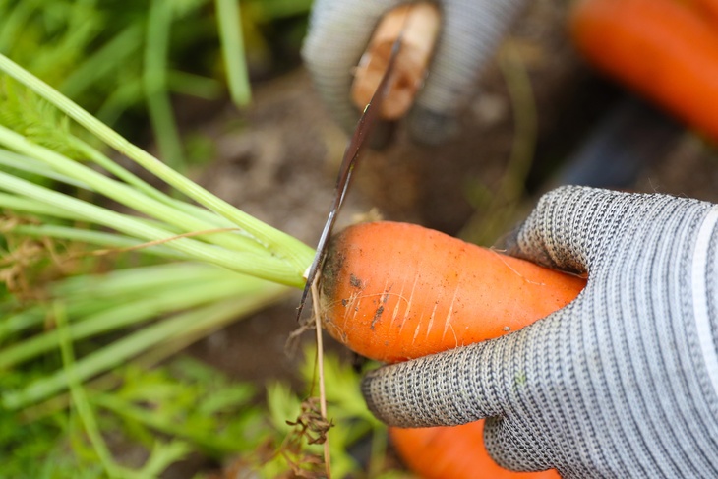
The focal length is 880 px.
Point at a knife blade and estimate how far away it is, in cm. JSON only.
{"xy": [350, 166], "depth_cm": 34.4}
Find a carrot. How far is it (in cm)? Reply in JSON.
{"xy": [428, 292], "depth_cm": 37.8}
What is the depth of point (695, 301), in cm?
30.0
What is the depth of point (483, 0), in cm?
46.0
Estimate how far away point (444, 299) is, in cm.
37.6
